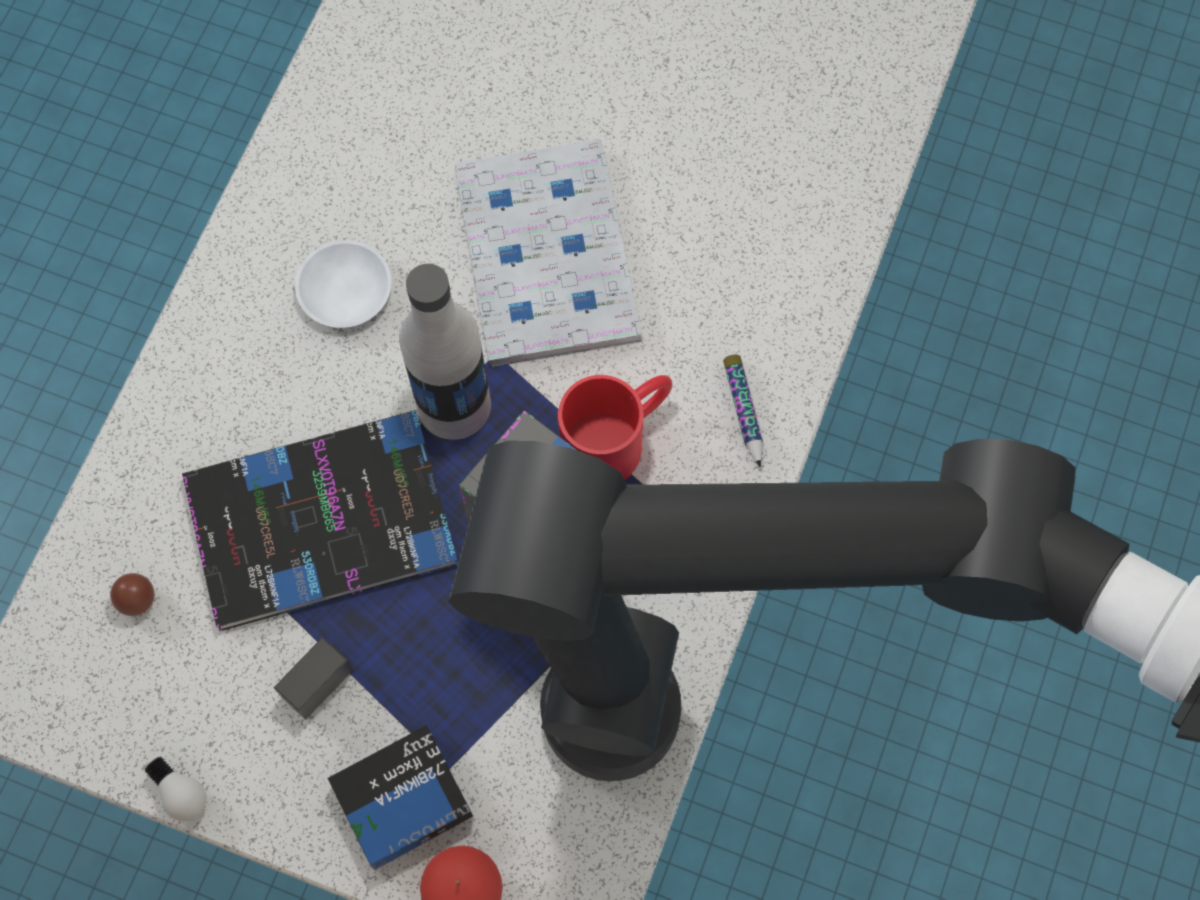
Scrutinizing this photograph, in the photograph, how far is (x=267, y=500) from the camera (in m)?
1.430

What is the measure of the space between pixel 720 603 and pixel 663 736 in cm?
12.6

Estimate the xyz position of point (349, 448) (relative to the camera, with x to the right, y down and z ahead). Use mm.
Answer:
(-201, -1, 1445)

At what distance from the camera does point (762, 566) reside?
1.016m

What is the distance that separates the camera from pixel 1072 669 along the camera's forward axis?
2.154m

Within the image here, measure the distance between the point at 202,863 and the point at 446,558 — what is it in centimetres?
84.6

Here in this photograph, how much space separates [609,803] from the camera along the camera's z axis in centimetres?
136.0

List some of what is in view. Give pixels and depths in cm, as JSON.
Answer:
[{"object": "mug", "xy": [609, 417], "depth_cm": 146.3}, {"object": "bottle", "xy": [443, 357], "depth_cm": 131.9}]

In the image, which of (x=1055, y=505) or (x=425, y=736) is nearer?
(x=1055, y=505)

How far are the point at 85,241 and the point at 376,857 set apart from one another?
129.1 centimetres

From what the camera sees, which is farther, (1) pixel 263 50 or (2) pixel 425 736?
(1) pixel 263 50

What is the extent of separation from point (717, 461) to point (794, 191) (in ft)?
0.836

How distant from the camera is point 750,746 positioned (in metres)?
2.125

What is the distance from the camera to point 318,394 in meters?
1.476

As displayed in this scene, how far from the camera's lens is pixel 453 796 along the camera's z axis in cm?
133.5

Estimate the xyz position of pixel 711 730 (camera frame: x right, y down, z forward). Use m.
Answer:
(0.132, 0.332, 2.131)

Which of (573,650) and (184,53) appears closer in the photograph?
(573,650)

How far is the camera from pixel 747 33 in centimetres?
159.3
